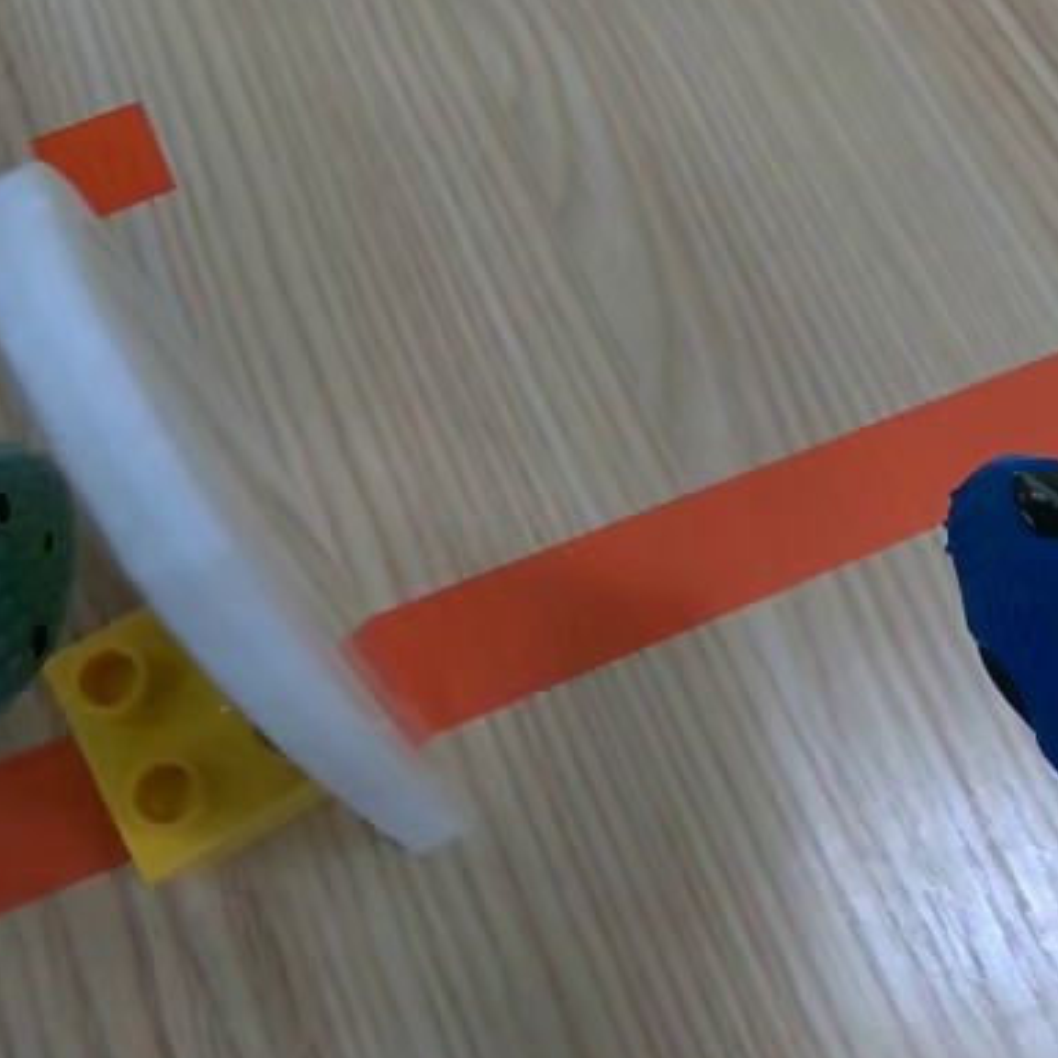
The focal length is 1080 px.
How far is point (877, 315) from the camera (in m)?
0.20
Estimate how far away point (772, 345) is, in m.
0.19
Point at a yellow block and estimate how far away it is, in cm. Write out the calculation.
Pixel: (194, 786)
Edges: (124, 621), (238, 848)
Size in the image = √((238 − 124)² + (848 − 621)²) = 254 px
Physical size ≈ 3.4 cm
Distance from the camera = focal length × physical size ÷ size in the image = 1080 × 3.4 ÷ 254 = 14.5 cm
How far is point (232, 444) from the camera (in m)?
0.18
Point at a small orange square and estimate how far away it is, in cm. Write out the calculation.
Pixel: (108, 155)
Edges: (63, 178), (159, 143)
Size in the image = √((159 − 63)² + (178 − 143)²) = 102 px
Physical size ≈ 1.8 cm
Distance from the camera = focal length × physical size ÷ size in the image = 1080 × 1.8 ÷ 102 = 19.1 cm
